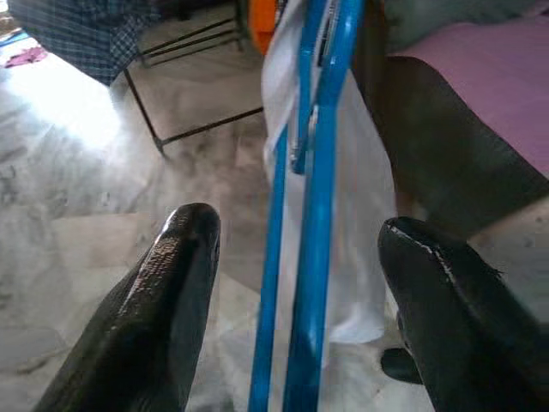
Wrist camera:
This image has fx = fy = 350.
Tell me the distance between the camera and point column 137, row 191. Report lengths in centimeters.

Approximately 120.3 centimeters.

Determine whether point column 94, row 256 is positioned farther from the camera than point column 450, row 292.

Yes.

I want to know how far point column 87, row 63 is from the camera. Report lengths in centimeters.

Around 71.0 centimeters.

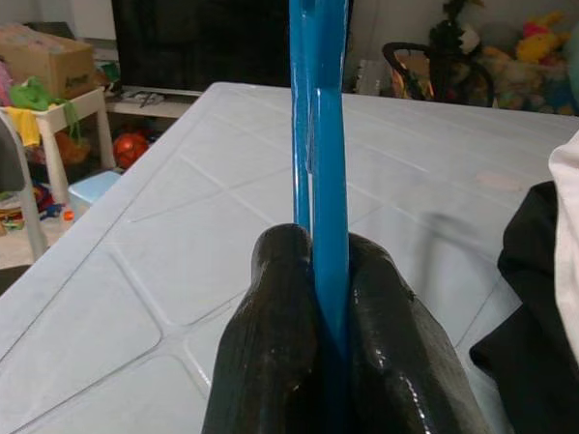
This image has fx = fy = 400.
Tell me the distance between the camera and point column 126, row 395. Report lengths in centimeters.

Approximately 17.0 centimeters.

Determine whether point column 365, row 214 is positioned farther from the camera than point column 367, row 327.

Yes.

I want to know how far point column 130, row 340 is from the camera. Report lengths in centimeters.

Around 19.7 centimeters.

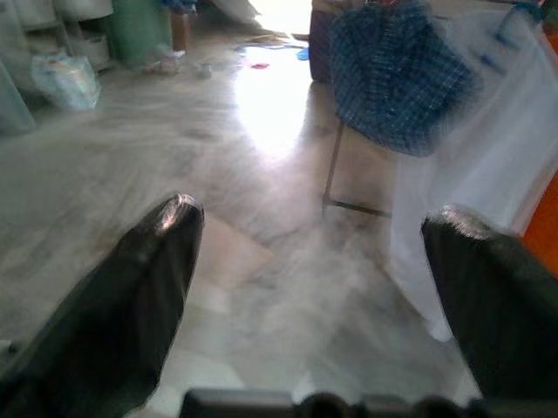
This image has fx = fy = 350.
Tell me the distance between the camera and point column 343, row 73. Report lengths in centimeters.

Approximately 75.5 centimeters.

Determine whether point column 425, row 338 is positioned farther from the camera than point column 463, row 344.

Yes.

I want to know how far point column 517, row 19 is from the camera. Report lengths in centimeters.

Around 58.8 centimeters.

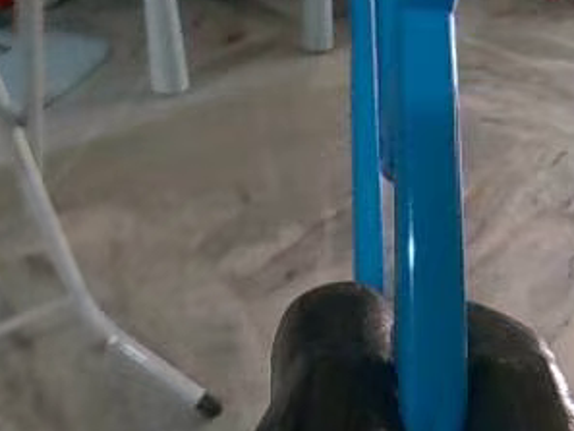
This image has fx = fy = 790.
Tell me the distance between the camera and point column 505, row 236. Report lengths in centimeters.

Approximately 139.0 centimeters.

Determine whether point column 41, row 213 is positioned farther from the camera than point column 455, row 368.

Yes.

I want to know how far point column 205, row 373 is from the camera. Report lengths in centimeters.

Around 112.0 centimeters.

